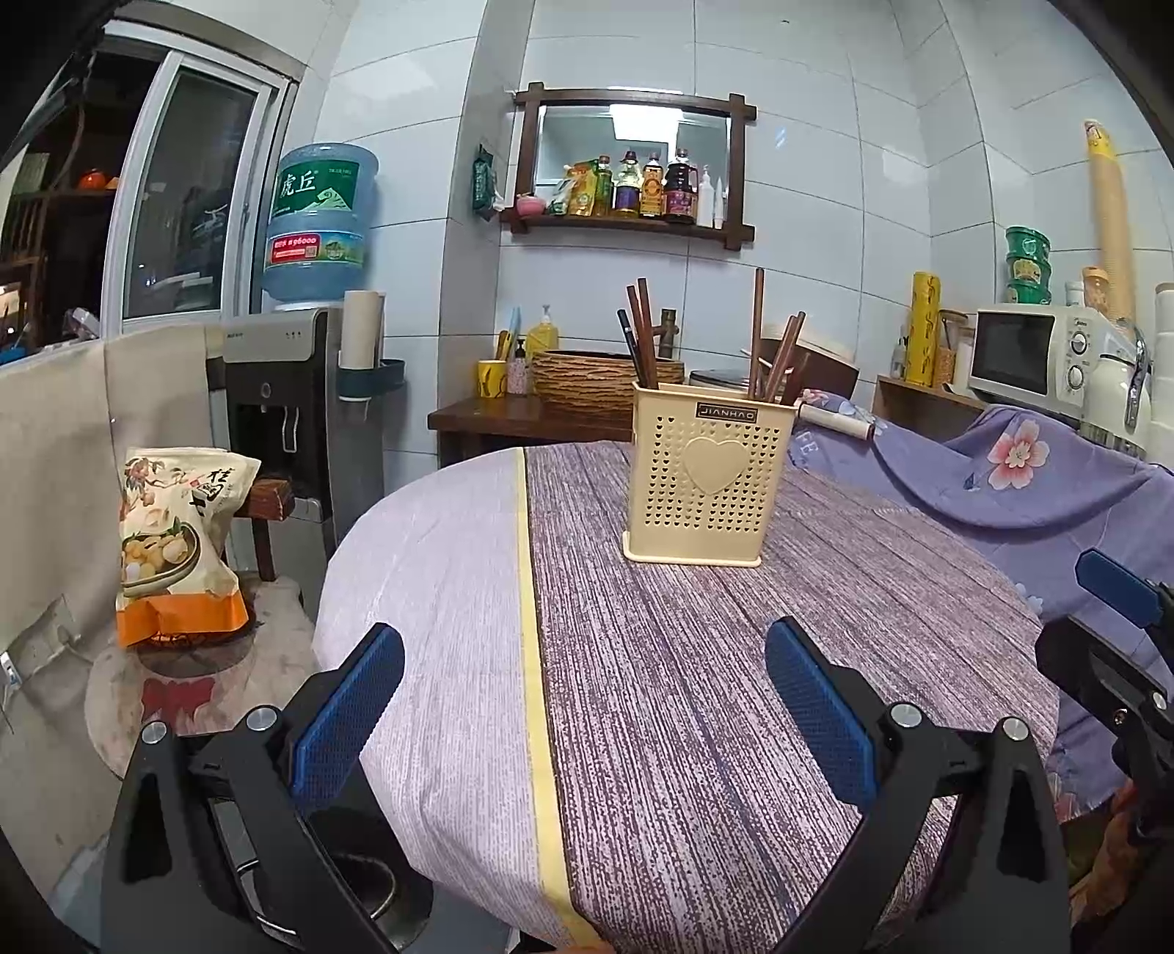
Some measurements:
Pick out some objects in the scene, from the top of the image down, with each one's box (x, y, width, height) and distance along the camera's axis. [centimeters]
wood framed mirror: [501, 82, 256, 169], 111.8 cm
blue water jug: [262, 143, 117, 163], 70.5 cm
brown chopstick: [627, 285, 30, 103], 35.7 cm
brown chopstick: [763, 311, 43, 91], 40.7 cm
brown wicker basket: [532, 350, 153, 64], 97.6 cm
yellow cup: [477, 360, 30, 38], 123.6 cm
beige plastic utensil holder: [623, 385, 175, 182], 37.1 cm

